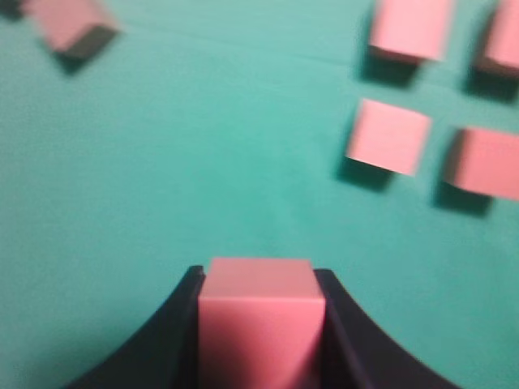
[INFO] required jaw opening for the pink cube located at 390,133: 34 millimeters
